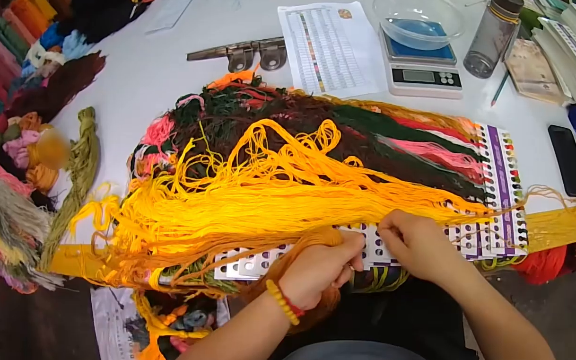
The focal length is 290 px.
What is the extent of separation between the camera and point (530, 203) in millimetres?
376

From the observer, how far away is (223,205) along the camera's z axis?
1.322 ft

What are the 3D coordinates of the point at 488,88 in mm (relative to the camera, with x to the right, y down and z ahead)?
(416, -206, 492)

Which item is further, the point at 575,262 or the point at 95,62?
the point at 95,62

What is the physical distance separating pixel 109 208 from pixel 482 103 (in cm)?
76.8

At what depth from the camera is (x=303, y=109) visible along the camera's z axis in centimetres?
45.6

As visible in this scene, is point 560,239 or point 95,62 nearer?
point 560,239

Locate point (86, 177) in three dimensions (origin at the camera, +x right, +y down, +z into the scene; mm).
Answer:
(-430, -12, 512)

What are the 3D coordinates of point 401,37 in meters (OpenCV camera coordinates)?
(0.222, -0.298, 0.517)

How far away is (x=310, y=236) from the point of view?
0.33m

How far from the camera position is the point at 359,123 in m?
0.44

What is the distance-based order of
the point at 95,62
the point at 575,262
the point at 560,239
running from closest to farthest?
the point at 560,239
the point at 575,262
the point at 95,62

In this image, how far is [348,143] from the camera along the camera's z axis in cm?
41.9

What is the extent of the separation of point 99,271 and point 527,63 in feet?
3.35

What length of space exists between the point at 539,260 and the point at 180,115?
94.6 cm

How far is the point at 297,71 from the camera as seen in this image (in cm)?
55.4

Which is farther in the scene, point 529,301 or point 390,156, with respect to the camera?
point 529,301

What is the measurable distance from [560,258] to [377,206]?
66.1 centimetres

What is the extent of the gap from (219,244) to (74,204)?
38.2 cm

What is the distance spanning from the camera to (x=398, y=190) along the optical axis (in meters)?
0.39

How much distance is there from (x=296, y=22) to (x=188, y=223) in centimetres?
48.3

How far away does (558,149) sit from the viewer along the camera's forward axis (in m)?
0.41

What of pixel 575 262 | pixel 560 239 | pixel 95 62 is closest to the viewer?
pixel 560 239
